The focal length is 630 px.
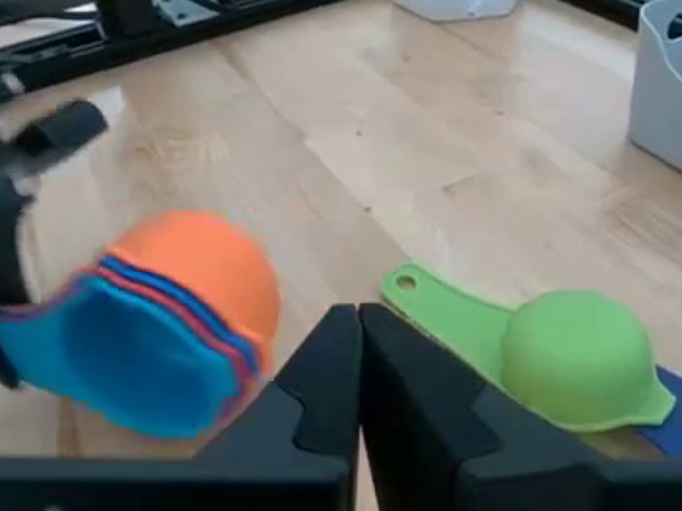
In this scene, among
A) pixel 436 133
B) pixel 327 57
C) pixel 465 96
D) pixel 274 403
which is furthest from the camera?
pixel 327 57

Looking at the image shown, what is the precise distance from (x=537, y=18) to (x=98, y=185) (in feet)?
1.272

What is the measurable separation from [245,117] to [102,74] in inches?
6.39

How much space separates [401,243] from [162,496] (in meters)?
0.318

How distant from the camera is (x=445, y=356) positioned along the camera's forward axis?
85 mm

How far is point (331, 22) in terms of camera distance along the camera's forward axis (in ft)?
1.860

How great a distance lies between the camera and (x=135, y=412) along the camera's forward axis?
24.0cm

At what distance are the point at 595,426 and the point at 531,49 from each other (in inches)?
13.50

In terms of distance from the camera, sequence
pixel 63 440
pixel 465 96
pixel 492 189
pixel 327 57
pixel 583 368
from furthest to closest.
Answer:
pixel 327 57
pixel 465 96
pixel 492 189
pixel 63 440
pixel 583 368

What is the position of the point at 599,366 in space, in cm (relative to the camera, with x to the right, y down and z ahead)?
(9.6, 4.1, 24.4)

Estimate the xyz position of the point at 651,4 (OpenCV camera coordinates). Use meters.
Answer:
(0.176, -0.142, 0.362)

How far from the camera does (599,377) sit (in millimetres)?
244

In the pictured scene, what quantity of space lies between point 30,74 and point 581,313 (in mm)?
472

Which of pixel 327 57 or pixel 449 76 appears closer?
pixel 449 76

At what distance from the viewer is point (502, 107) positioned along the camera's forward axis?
0.441 m

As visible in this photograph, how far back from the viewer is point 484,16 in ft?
1.794

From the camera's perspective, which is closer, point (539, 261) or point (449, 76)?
point (539, 261)

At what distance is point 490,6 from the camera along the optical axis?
541 millimetres

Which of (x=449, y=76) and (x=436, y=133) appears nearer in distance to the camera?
(x=436, y=133)

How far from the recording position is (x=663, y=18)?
0.373 metres

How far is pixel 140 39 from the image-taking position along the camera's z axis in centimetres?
53.2

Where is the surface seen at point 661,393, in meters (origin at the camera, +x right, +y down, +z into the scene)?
(0.121, 0.052, 0.251)

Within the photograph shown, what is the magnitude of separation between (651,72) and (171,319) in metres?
0.304
